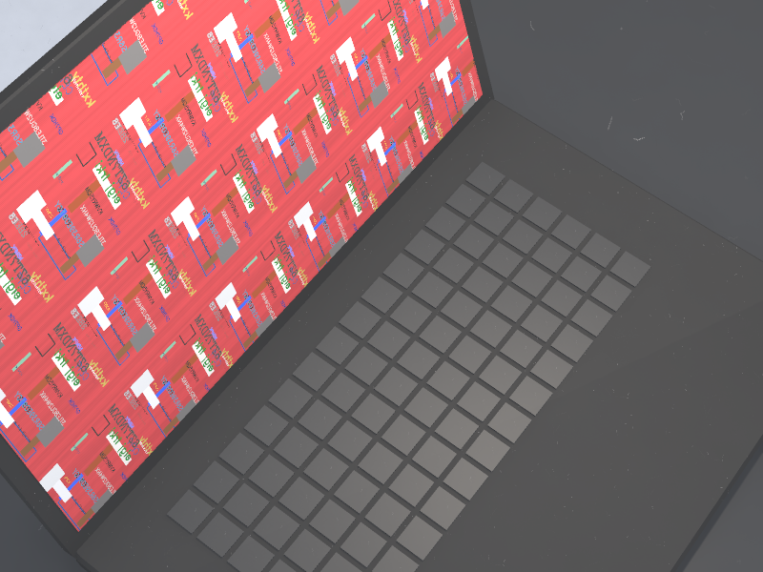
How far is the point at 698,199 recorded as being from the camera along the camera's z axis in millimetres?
753

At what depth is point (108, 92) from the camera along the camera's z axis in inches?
21.60

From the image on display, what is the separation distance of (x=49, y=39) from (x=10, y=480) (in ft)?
3.61

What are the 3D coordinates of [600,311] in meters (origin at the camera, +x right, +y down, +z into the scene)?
(0.115, 0.013, 0.700)

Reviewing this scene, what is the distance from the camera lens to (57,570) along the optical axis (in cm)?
63.8

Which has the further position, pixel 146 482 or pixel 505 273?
pixel 505 273

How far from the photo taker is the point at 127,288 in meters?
0.60

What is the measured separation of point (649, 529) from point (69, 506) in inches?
10.83

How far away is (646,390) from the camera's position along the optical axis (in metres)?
0.68

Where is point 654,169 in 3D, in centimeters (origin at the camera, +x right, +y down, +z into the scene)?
(15.7, -6.7, 76.3)

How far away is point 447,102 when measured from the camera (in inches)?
29.01

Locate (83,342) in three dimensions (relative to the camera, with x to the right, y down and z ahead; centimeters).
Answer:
(-13.1, 2.5, 58.6)

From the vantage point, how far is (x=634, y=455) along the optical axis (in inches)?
26.03

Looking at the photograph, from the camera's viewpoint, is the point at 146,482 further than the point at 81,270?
Yes

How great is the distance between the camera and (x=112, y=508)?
0.64 meters

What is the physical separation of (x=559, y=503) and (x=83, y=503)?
0.23 metres

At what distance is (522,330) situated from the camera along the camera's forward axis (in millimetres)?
695

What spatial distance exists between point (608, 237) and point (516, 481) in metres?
0.15

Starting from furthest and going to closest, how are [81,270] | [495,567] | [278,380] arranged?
[278,380], [495,567], [81,270]

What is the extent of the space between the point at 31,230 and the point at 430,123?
26.2 centimetres

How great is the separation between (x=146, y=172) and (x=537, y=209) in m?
0.24

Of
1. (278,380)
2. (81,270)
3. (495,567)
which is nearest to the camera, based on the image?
(81,270)
